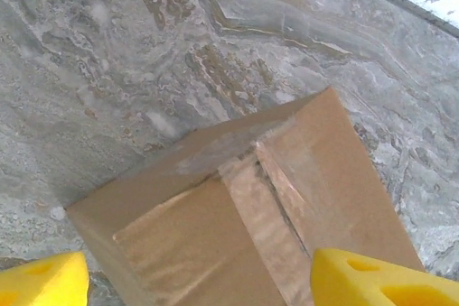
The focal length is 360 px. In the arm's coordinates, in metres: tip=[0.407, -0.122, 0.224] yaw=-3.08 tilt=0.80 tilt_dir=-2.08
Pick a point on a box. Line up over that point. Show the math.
Box: at (204, 238)
Going straight down, the gripper lands at: (67, 230)
Gap right in the picture ≈ 0.024 m
Gap up in the picture ≈ 0.005 m, ignoring height (the point only appears below the landing spot because of the viewpoint)
Picture right, in the arm's axes = (cos(yaw), sin(yaw)) = (cos(-3.08), sin(-3.08)) = (-0.998, -0.062)
Picture up, in the arm's axes = (-sin(yaw), cos(yaw)) = (0.062, -0.998)
Move = gap right × picture right + gap up × picture up = 0.024 × (-0.998, -0.062) + 0.005 × (0.062, -0.998) = (-0.024, -0.006) m
Target = tip + move = (0.407, -0.122) + (-0.024, -0.006) = (0.383, -0.128) m
Distance to move = √((-0.024)² + (-0.006)²) = 0.025 m
Lined up already (within 0.02 m)? 0.025 ≥ 0.02, so no
